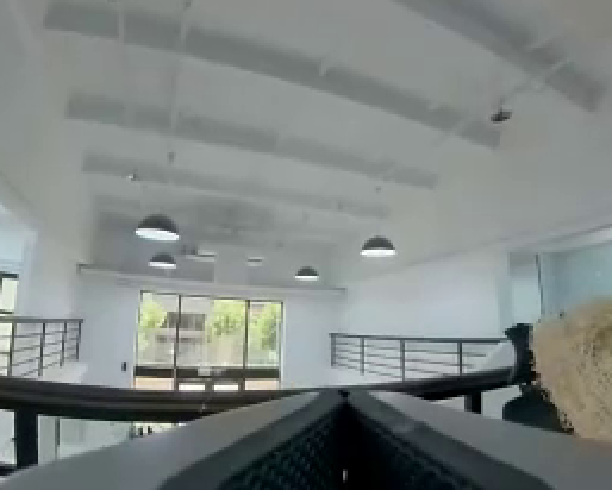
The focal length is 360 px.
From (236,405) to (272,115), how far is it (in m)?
3.930

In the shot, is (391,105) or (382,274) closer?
(391,105)

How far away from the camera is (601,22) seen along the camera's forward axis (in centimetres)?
214.5

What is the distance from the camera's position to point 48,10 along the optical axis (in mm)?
2542

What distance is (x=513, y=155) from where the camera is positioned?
4.231m

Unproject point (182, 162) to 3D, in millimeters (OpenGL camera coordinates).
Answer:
(-1878, 1216, -5204)

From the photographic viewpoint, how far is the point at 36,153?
141.27 inches

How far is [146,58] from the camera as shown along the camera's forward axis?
3.224 metres

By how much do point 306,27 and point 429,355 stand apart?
4886 millimetres

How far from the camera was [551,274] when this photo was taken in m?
4.582

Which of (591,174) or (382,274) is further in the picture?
(382,274)

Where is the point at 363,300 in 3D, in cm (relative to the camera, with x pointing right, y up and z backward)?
(112.1, -112.1, -700.1)

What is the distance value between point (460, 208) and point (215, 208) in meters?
4.228

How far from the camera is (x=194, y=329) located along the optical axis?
692.3cm

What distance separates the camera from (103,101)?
3949 millimetres

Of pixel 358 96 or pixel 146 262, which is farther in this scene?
pixel 146 262

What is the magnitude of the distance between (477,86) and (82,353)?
7.779m
